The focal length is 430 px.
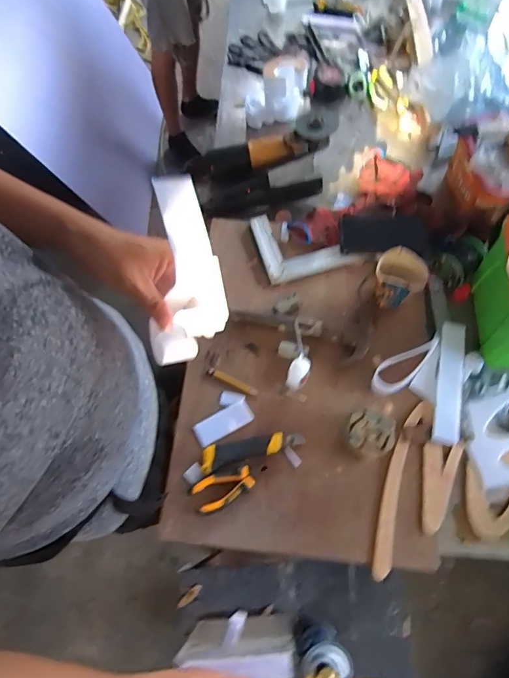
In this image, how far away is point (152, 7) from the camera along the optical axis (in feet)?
4.576

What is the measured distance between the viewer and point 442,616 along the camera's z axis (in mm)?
1212

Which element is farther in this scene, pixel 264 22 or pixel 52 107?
pixel 52 107

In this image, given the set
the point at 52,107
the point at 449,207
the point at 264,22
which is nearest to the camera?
the point at 449,207

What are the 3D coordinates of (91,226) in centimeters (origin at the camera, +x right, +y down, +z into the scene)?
(-16.3, -11.1, 43.2)

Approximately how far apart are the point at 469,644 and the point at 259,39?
1691mm

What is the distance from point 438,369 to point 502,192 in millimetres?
329

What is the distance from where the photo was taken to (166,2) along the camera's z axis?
1367 mm

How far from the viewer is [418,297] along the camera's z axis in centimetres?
75.9

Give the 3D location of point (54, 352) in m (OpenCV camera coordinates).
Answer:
(-0.174, 0.012, 0.376)

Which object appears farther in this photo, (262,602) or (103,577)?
(103,577)

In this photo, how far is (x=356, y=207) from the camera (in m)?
0.879

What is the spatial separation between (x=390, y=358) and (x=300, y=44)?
84.8 centimetres

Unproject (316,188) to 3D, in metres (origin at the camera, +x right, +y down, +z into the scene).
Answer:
(0.126, -0.302, 0.870)

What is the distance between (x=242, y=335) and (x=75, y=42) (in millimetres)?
1406

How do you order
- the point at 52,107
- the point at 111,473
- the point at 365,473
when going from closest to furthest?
the point at 111,473, the point at 365,473, the point at 52,107

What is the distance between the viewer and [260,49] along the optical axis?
1.071m

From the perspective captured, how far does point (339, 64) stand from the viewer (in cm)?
103.4

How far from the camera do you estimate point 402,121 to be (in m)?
0.988

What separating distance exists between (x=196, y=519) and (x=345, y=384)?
327 mm

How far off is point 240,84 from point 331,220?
0.445 m

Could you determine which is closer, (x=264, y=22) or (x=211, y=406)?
(x=211, y=406)

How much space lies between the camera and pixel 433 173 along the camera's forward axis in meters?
0.925
